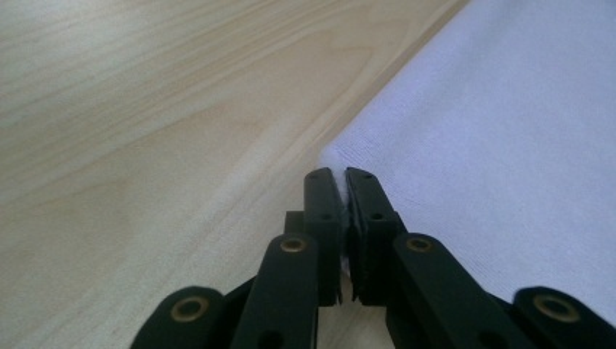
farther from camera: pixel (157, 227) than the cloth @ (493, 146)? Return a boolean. false
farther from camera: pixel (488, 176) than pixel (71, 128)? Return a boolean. true
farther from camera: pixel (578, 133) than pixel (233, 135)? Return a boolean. true
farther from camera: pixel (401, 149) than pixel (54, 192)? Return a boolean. true
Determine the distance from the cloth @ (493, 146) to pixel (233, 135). 13.0 centimeters
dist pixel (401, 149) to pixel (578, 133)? 13.3 centimeters
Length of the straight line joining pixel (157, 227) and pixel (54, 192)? 3.4 centimeters
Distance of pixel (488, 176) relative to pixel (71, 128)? 17.4 centimeters
